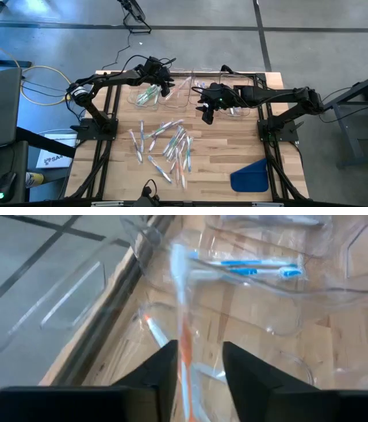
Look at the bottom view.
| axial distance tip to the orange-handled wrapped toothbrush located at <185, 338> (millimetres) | 115 |
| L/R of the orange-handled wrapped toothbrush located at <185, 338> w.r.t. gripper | left |
